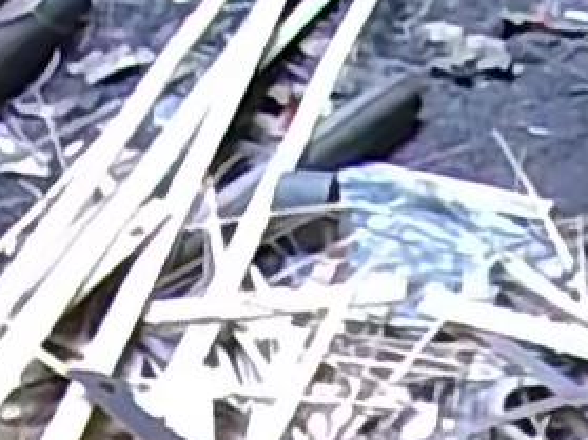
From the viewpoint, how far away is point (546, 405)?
0.918 m

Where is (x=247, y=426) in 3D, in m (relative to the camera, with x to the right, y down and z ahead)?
(-0.031, 0.138, 0.915)

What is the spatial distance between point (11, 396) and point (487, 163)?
0.500m

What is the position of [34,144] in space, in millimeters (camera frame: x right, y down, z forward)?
(-249, -73, 1292)

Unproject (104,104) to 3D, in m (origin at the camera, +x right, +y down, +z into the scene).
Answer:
(-0.190, -0.116, 1.342)

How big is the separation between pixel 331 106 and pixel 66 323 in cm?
43.3

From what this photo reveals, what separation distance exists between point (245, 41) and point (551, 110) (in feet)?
1.100

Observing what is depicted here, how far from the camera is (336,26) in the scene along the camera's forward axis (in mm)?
1471

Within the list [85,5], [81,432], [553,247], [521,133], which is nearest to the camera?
[81,432]

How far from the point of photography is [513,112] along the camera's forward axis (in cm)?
128.8

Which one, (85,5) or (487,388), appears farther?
(85,5)

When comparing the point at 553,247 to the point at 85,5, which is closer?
the point at 553,247

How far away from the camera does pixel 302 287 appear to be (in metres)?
1.025

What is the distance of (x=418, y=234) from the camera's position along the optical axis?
3.644 feet

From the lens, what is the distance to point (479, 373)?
97.2cm

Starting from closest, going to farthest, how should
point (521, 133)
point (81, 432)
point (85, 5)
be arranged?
point (81, 432)
point (521, 133)
point (85, 5)

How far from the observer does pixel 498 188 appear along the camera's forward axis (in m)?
1.184

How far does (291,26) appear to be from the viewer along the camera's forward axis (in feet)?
4.682

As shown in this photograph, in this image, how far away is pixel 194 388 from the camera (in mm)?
924

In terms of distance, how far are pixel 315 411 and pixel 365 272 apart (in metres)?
0.152

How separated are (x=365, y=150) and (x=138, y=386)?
1.197 feet

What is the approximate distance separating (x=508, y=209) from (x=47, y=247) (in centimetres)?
39.1
